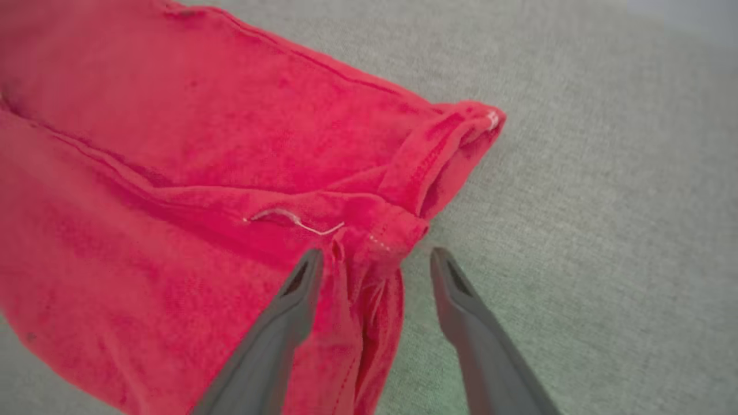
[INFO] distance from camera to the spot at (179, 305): 5 in
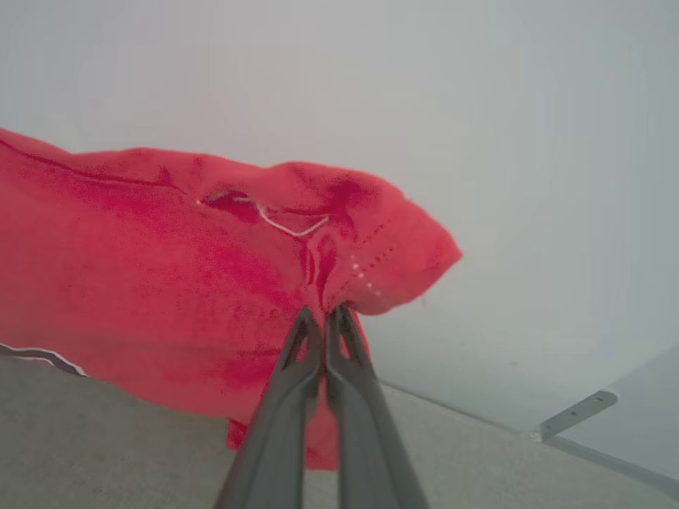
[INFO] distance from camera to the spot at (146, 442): 8 in
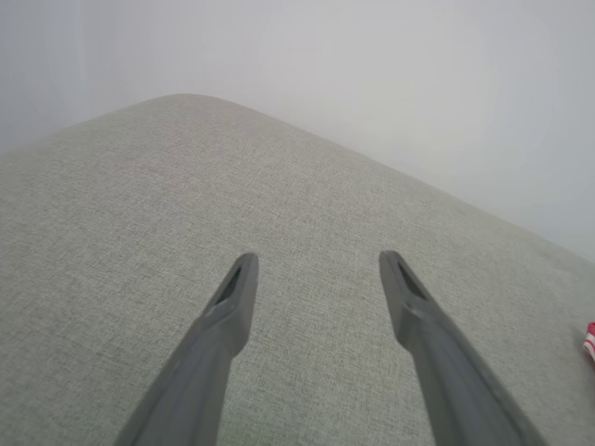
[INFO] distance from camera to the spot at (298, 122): 25 in
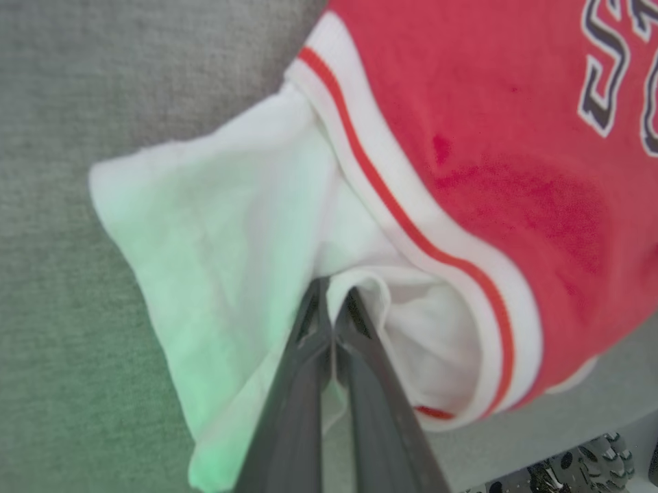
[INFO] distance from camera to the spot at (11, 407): 3 in
